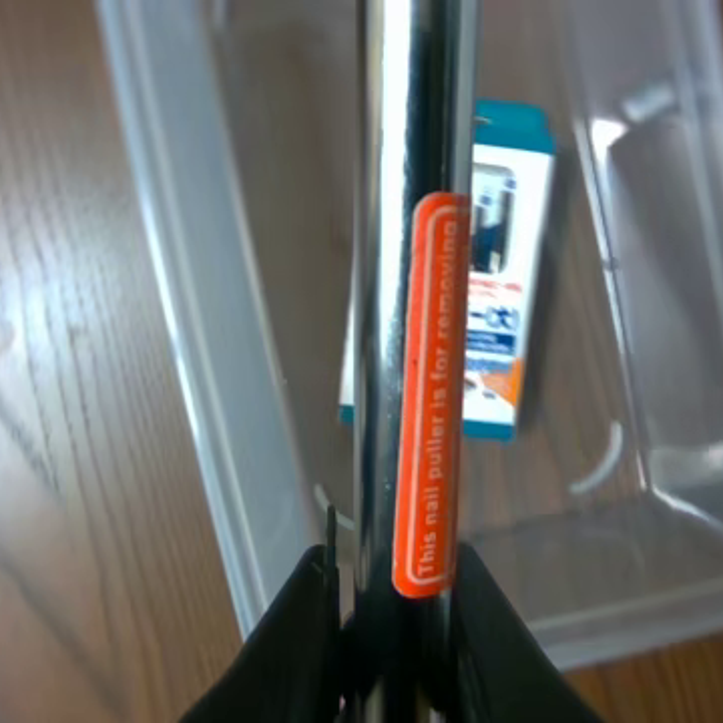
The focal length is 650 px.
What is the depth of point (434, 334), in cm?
6.5
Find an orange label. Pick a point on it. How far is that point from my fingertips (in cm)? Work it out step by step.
Where the fingertips would meet: at (380, 598), depth: about 9.5 cm
Orange label: at (438, 260), depth: about 6.5 cm
Ahead = object depth - fingertip depth = 6.5 - 9.5 = -3.0 cm
Right of the fingertips: about 0.6 cm
Down from the fingertips: about -4.5 cm
Distance = sqrt(ahead^2 + right^2 + down^2) = sqrt((-3.0)^2 + 0.6^2 + (-4.5)^2) = 5.4 cm
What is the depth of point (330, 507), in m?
0.301
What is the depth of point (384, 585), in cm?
6.9
